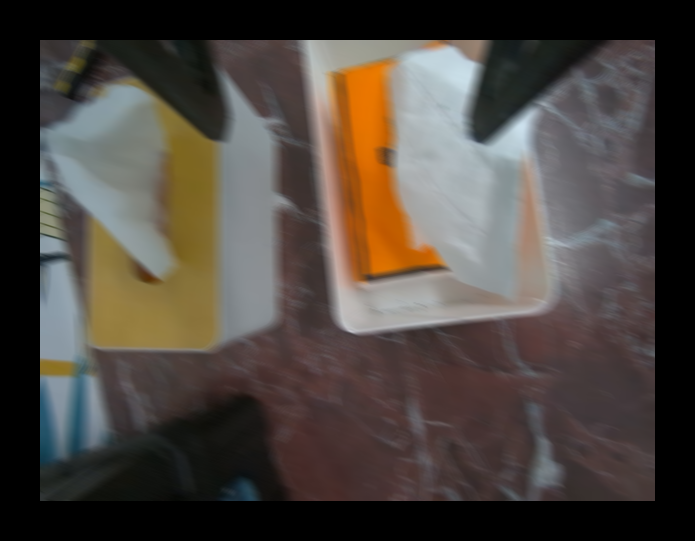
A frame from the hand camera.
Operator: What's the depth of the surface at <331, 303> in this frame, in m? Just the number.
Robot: 0.271
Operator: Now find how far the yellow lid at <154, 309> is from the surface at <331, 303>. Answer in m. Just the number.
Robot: 0.150
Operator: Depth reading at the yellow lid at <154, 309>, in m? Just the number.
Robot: 0.204
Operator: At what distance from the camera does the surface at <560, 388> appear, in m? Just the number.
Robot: 0.219
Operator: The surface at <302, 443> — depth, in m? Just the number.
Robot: 0.269
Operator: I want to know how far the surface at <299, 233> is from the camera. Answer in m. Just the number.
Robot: 0.283
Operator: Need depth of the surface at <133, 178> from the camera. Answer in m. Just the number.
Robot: 0.186
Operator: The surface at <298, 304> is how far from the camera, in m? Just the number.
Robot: 0.279
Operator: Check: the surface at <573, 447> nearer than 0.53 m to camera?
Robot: Yes
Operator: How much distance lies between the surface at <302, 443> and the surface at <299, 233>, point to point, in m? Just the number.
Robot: 0.207
